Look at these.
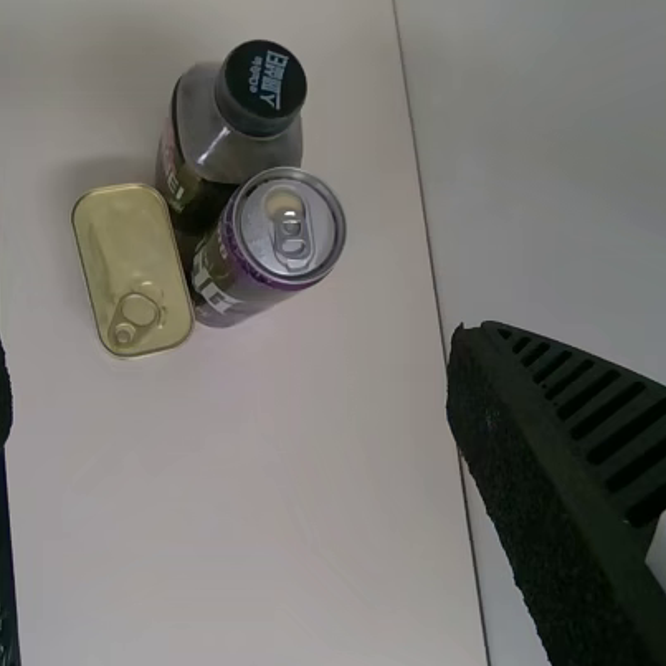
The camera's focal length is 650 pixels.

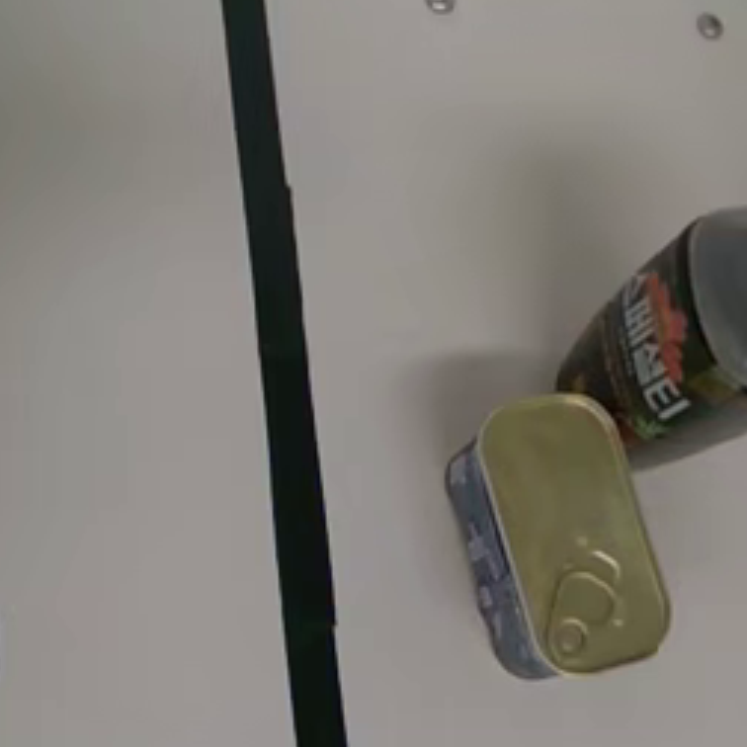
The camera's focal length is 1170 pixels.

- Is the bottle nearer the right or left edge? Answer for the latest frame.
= right
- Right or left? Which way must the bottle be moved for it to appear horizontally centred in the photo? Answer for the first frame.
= right
